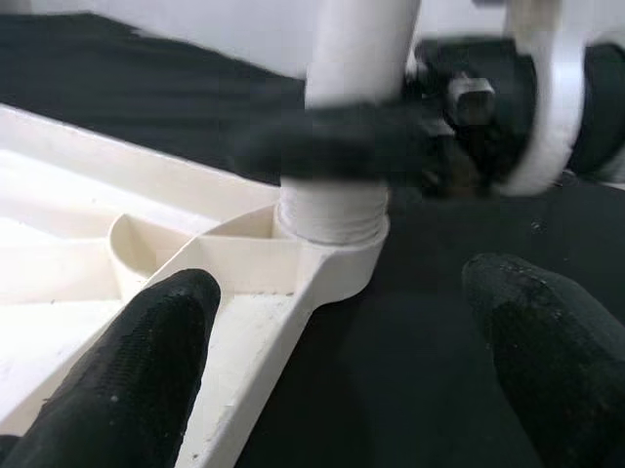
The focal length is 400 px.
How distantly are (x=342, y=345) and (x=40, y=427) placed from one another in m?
0.191

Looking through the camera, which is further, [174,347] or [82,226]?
[82,226]

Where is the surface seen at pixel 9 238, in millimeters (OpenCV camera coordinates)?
(-199, 1, 256)

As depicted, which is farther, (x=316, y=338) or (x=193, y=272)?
(x=316, y=338)

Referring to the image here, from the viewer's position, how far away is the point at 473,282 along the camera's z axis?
96 mm

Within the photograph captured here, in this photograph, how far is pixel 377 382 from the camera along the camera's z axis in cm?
21.7

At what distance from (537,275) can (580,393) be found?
25 mm

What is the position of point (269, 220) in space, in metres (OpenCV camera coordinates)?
(-0.026, -0.009, 0.234)

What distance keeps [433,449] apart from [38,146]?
32.6 centimetres

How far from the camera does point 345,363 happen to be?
0.225 metres

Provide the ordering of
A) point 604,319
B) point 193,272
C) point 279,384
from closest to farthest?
point 604,319
point 193,272
point 279,384

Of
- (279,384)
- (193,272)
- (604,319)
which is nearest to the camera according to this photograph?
(604,319)

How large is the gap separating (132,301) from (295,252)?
0.144 meters

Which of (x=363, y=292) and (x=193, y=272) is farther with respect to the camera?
(x=363, y=292)

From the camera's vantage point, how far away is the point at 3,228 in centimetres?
26.5

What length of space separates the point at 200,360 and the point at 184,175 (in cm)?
18.2

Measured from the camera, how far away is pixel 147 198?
0.267m

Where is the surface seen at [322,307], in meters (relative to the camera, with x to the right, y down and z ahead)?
(0.006, 0.046, 0.253)

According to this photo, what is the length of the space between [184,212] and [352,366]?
143 millimetres

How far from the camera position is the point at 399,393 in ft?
0.697

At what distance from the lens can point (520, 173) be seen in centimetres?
13.6

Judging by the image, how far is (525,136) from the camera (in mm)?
127

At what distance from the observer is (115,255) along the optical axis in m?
0.220
